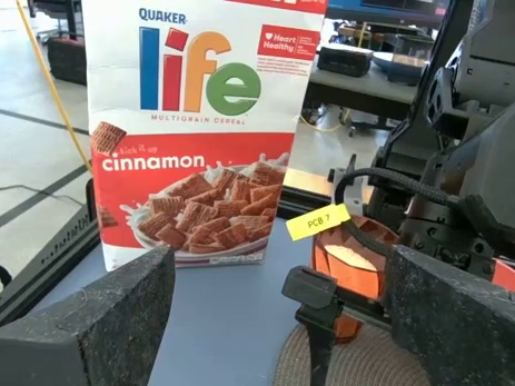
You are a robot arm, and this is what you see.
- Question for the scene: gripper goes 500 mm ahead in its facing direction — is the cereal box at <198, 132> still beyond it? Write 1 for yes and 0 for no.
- 0
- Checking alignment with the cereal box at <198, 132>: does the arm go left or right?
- Left.
